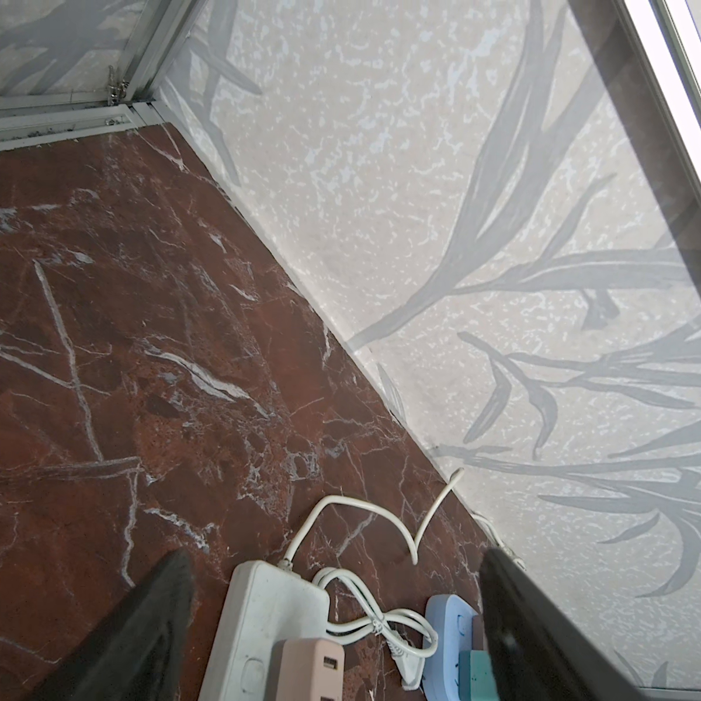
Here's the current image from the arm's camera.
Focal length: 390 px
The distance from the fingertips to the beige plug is 8 inches.
